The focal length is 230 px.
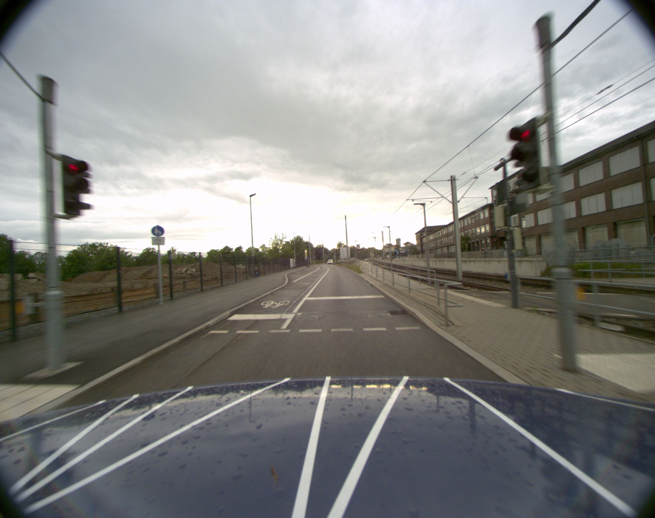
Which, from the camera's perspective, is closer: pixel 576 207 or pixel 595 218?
pixel 595 218

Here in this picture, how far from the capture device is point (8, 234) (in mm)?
67598

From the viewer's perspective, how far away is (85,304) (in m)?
9.44

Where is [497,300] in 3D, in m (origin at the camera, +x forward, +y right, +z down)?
(8.35, 6.12, 1.41)

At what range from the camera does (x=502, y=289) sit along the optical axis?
1171 cm

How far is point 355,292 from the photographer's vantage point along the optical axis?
11.3 metres

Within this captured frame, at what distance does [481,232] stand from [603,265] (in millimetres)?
58731

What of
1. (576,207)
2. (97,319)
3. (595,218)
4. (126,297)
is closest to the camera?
(97,319)

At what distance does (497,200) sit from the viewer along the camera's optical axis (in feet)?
22.4

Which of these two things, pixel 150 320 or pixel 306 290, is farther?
pixel 306 290

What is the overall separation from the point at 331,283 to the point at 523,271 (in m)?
13.2

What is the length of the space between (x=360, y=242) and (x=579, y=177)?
3406cm

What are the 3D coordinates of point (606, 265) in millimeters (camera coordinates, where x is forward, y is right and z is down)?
(12380, 14954, 200)

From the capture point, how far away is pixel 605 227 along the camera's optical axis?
104ft

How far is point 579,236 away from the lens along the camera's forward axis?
35.2m

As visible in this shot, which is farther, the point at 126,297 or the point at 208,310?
the point at 126,297

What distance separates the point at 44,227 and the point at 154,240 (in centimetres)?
576

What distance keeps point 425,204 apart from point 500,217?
20.0ft

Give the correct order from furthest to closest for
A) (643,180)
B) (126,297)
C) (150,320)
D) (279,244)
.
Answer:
(279,244) → (643,180) → (126,297) → (150,320)

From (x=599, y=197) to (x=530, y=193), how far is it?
46.6m

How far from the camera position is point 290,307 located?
8.20 meters

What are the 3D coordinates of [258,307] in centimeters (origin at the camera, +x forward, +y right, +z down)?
(819, -249, 164)

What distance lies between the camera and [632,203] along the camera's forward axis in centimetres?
2840
